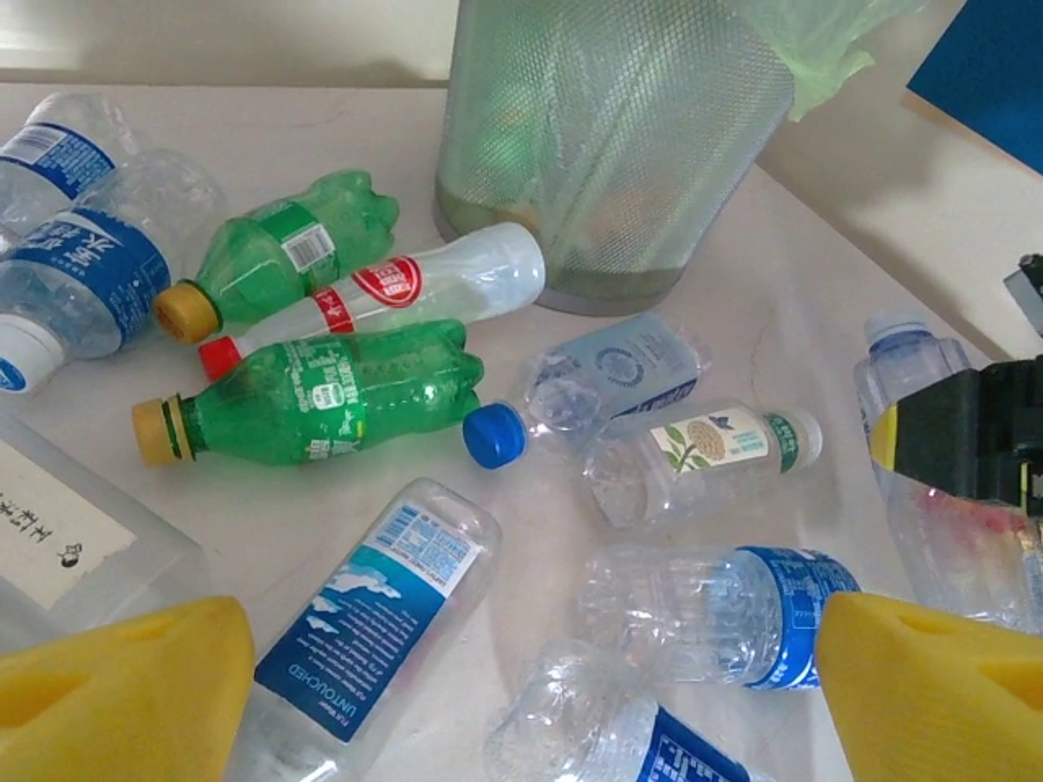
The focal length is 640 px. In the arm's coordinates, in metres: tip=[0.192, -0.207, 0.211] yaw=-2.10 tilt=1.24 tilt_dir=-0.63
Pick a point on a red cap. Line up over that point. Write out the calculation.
Red cap: pixel (219, 357)
Spot straight below the gripper: below the picture
Gap right in the picture ≈ -0.114 m
Gap up in the picture ≈ 0.196 m
Picture right, in the arm's axes = (cos(yaw), sin(yaw)) = (cos(-2.10), sin(-2.10)) = (-0.505, -0.863)
Picture up, in the arm's axes = (-sin(yaw), cos(yaw)) = (0.863, -0.505)
Move = gap right × picture right + gap up × picture up = -0.114 × (-0.505, -0.863) + 0.196 × (0.863, -0.505) = (0.227, -0.001) m
Goal = tip + move = (0.192, -0.207) + (0.227, -0.001) = (0.419, -0.208) m
Length of the move = √(0.227² + (-0.001)²) = 0.227 m
Lined up to begin with (within 0.02 m)? 0.227 ≥ 0.02, so no
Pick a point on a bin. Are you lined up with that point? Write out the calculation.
Bin: pixel (611, 147)
Spot straight below the gripper: below the picture
Gap right in the picture ≈ 0.068 m
Gap up in the picture ≈ 0.316 m
Picture right, in the arm's axes = (cos(yaw), sin(yaw)) = (cos(-2.10), sin(-2.10)) = (-0.505, -0.863)
Picture up, in the arm's axes = (-sin(yaw), cos(yaw)) = (0.863, -0.505)
Move = gap right × picture right + gap up × picture up = 0.068 × (-0.505, -0.863) + 0.316 × (0.863, -0.505) = (0.238, -0.218) m
Goal = tip + move = (0.192, -0.207) + (0.238, -0.218) = (0.430, -0.425) m
Length of the move = √(0.238² + (-0.218)²) = 0.323 m
Lined up (within 0.02 m)? 0.323 ≥ 0.02, so no
